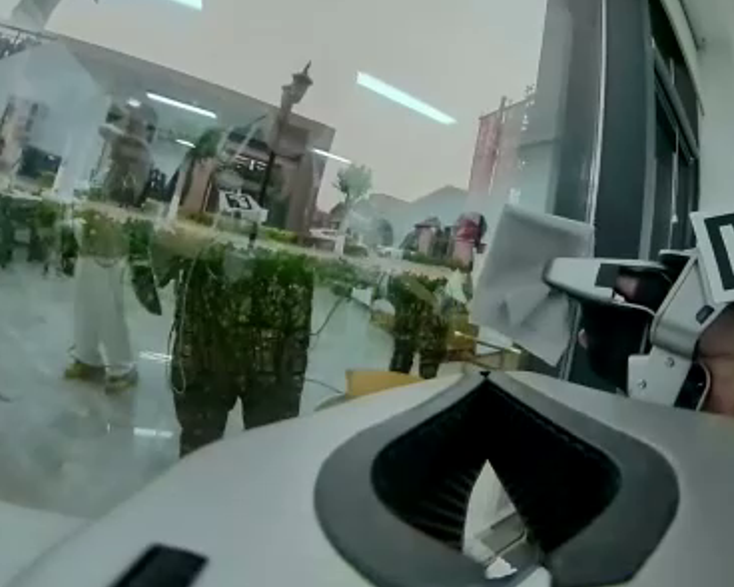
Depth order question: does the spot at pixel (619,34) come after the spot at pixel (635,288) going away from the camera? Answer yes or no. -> yes
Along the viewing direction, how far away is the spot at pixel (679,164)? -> 28.0 inches
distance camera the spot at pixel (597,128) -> 19.2 inches
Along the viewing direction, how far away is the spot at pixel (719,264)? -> 3.7 inches
